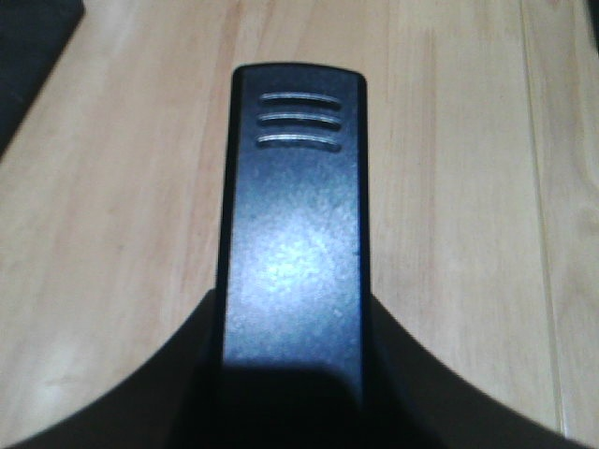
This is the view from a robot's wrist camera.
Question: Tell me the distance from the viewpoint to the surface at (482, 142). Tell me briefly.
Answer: The surface at (482, 142) is at a depth of 240 millimeters.

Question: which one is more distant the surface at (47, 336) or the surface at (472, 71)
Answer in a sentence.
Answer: Of the two, the surface at (47, 336) and the surface at (472, 71), the farther is the surface at (472, 71).

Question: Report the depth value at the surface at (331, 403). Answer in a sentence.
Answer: The range from the camera to the surface at (331, 403) is 67 millimeters.

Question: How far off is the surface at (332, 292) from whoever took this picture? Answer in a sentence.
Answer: Along the camera's viewing axis, the surface at (332, 292) is 90 millimeters out.

